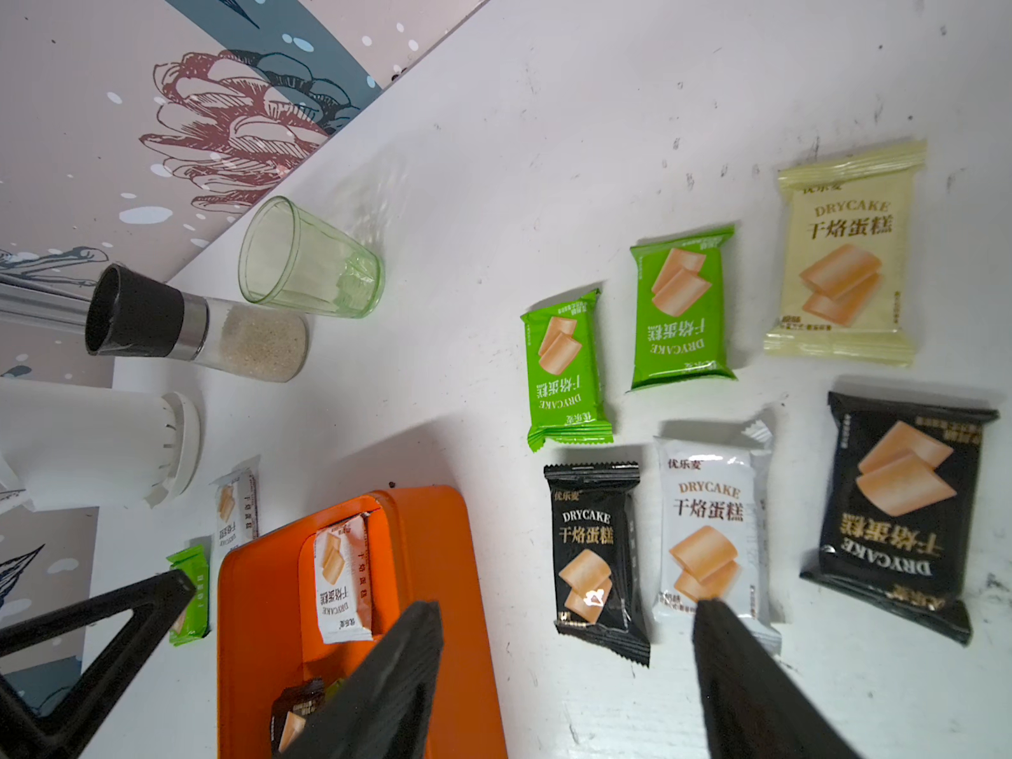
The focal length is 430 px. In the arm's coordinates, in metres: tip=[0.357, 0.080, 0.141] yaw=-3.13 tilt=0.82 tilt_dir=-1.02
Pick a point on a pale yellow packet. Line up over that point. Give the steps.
Pale yellow packet: at (851, 197)
Where the gripper would land: (687, 549)
Gap right in the image ≈ 0.079 m
Gap up in the image ≈ 0.142 m
Image right, in the arm's axes = (cos(yaw), sin(yaw)) = (cos(-3.13), sin(-3.13)) = (-1.000, -0.012)
Image up, in the arm's axes = (-sin(yaw), cos(yaw)) = (0.012, -1.000)
Move = gap right * image right + gap up * image up = 0.079 * (-1.000, -0.012) + 0.142 * (0.012, -1.000) = (-0.077, -0.143) m
Goal = tip + move = (0.357, 0.080) + (-0.077, -0.143) = (0.280, -0.063) m
Length of the move = sqrt((-0.077)^2 + (-0.143)^2) = 0.162 m
Lined up before moving (within 0.02 m)? 0.162 >= 0.02, so no
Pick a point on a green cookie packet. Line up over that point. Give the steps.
Green cookie packet: at (563, 372)
Where the gripper would land: (687, 549)
Gap right in the image ≈ -0.065 m
Gap up in the image ≈ 0.085 m
Image right, in the arm's axes = (cos(yaw), sin(yaw)) = (cos(-3.13), sin(-3.13)) = (-1.000, -0.012)
Image up, in the arm's axes = (-sin(yaw), cos(yaw)) = (0.012, -1.000)
Move = gap right * image right + gap up * image up = -0.065 * (-1.000, -0.012) + 0.085 * (0.012, -1.000) = (0.066, -0.084) m
Goal = tip + move = (0.357, 0.080) + (0.066, -0.084) = (0.423, -0.004) m
Length of the move = sqrt(0.066^2 + (-0.084)^2) = 0.107 m
Lined up before moving (within 0.02 m)? 0.107 >= 0.02, so no
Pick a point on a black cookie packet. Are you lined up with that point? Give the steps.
Black cookie packet: at (898, 515)
Where the gripper would land: (687, 549)
Gap right in the image ≈ 0.080 m
Gap up in the image ≈ 0.018 m
Image right, in the arm's axes = (cos(yaw), sin(yaw)) = (cos(-3.13), sin(-3.13)) = (-1.000, -0.012)
Image up, in the arm's axes = (-sin(yaw), cos(yaw)) = (0.012, -1.000)
Move = gap right * image right + gap up * image up = 0.080 * (-1.000, -0.012) + 0.018 * (0.012, -1.000) = (-0.080, -0.019) m
Goal = tip + move = (0.357, 0.080) + (-0.080, -0.019) = (0.277, 0.061) m
Length of the move = sqrt((-0.080)^2 + (-0.019)^2) = 0.082 m
Lined up (within 0.02 m)? 0.082 >= 0.02, so no
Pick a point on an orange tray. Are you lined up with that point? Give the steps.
Orange tray: at (275, 653)
Where the gripper would land: (687, 549)
Gap right in the image ≈ -0.306 m
Gap up in the image ≈ -0.091 m
Image right, in the arm's axes = (cos(yaw), sin(yaw)) = (cos(-3.13), sin(-3.13)) = (-1.000, -0.012)
Image up, in the arm's axes = (-sin(yaw), cos(yaw)) = (0.012, -1.000)
Move = gap right * image right + gap up * image up = -0.306 * (-1.000, -0.012) + (-0.091) * (0.012, -1.000) = (0.305, 0.095) m
Goal = tip + move = (0.357, 0.080) + (0.305, 0.095) = (0.662, 0.175) m
Length of the move = sqrt(0.305^2 + 0.095^2) = 0.319 m
Lined up (within 0.02 m)? 0.319 >= 0.02, so no
